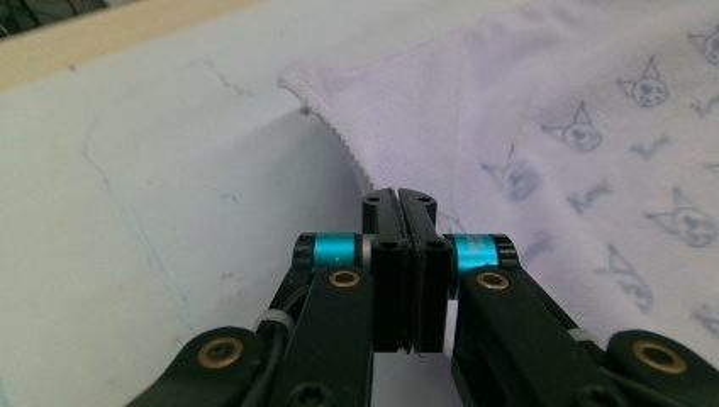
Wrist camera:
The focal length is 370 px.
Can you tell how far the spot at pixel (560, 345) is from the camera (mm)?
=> It's roughly 57 mm from the lens.
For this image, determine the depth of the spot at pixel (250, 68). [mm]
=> 197 mm.
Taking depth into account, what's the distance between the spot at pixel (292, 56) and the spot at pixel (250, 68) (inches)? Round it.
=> I get 1 in.
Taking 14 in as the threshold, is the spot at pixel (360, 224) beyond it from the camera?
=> No.
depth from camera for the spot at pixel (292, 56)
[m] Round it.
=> Roughly 0.20 m.
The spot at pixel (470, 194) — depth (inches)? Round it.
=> I'd say 6 in.
